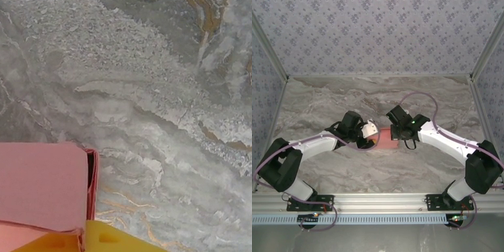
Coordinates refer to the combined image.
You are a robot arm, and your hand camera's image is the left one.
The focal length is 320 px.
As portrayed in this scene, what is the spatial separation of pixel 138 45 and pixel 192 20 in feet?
0.121

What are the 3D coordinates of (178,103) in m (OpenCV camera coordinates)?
(0.032, -0.014, 0.207)

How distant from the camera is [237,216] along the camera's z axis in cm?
20.9

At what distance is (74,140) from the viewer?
7.96 inches

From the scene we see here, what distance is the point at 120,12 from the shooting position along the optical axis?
20.4 centimetres

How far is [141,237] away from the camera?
205 mm

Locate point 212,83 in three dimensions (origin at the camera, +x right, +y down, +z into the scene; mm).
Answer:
(53, -27, 208)

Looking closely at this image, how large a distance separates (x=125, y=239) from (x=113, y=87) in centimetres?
13.4

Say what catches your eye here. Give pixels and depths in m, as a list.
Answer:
- grey marbled tabletop (206, 48): 0.208 m

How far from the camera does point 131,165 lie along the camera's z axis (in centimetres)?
20.5

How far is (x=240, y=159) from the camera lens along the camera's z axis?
209 mm

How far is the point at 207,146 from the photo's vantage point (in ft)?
0.683

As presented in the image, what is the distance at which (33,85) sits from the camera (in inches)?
7.89

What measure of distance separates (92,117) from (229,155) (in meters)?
0.089

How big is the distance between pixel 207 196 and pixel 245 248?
0.040m
